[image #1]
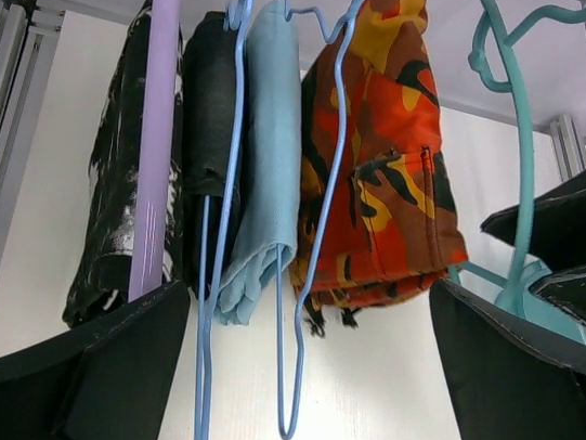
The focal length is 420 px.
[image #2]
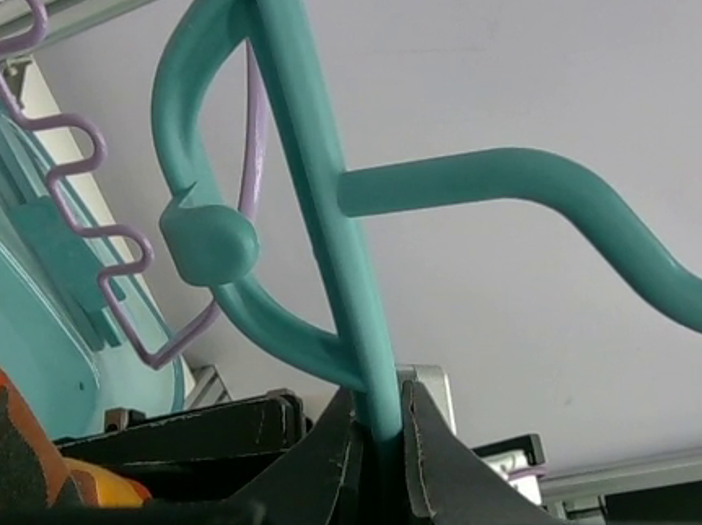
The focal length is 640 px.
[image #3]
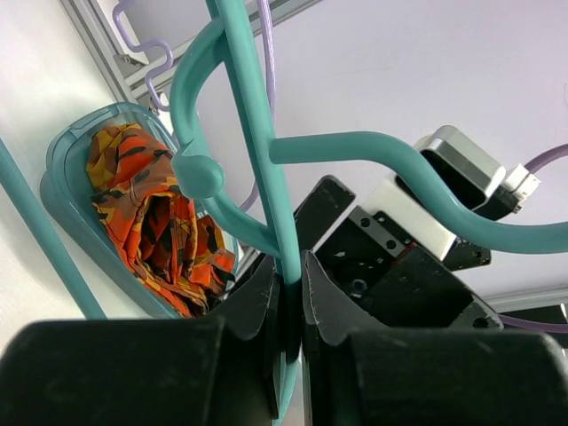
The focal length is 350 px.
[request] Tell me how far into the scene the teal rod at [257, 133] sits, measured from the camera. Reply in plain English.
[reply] Roughly 3.4 inches.
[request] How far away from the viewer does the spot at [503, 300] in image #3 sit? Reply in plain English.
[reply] Somewhere near 30.6 inches.
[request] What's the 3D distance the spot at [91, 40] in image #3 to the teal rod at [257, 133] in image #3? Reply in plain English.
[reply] I get 26.8 inches.
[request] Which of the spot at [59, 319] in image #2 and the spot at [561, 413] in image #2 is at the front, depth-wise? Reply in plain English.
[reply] Pretty sure it's the spot at [59, 319] in image #2.
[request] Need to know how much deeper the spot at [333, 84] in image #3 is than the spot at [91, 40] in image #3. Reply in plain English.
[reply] 4.1 inches more distance.
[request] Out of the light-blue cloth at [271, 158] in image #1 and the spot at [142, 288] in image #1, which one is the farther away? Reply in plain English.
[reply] The light-blue cloth at [271, 158] in image #1, it's more distant.
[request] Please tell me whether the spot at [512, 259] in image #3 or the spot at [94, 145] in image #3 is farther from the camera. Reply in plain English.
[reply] That's the spot at [512, 259] in image #3.
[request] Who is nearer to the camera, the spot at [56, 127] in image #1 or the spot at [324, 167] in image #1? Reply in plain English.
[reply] The nearer one is the spot at [324, 167] in image #1.
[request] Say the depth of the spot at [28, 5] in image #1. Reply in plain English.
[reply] I'd say 24.7 inches.
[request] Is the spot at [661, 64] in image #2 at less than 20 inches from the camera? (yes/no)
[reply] no
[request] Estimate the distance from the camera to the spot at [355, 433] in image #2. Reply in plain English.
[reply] I'd estimate 4.3 inches.
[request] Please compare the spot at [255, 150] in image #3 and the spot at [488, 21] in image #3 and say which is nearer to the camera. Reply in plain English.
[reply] Going with the spot at [255, 150] in image #3.
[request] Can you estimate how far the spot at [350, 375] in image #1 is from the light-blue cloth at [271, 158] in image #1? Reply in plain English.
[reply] 14.4 inches or so.
